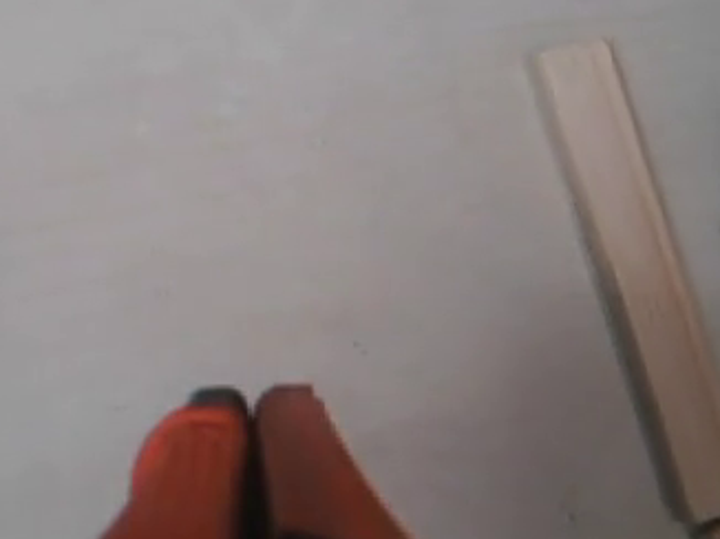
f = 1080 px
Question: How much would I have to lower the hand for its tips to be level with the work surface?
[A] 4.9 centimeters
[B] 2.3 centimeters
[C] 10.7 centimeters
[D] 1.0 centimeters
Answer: [C] 10.7 centimeters

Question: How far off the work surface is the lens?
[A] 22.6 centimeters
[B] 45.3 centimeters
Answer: [A] 22.6 centimeters

